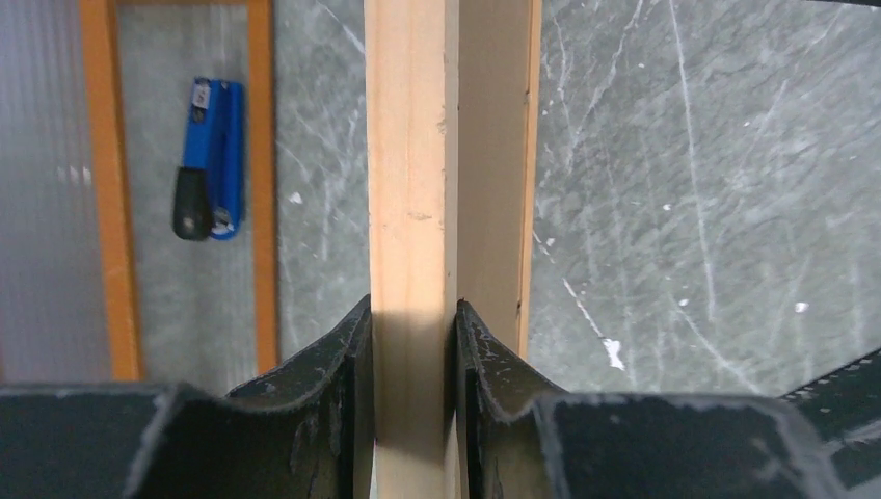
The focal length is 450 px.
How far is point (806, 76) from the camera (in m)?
0.388
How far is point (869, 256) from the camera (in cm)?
40.8
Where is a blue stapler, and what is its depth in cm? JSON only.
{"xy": [206, 217], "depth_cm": 40.4}
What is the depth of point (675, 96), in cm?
40.3
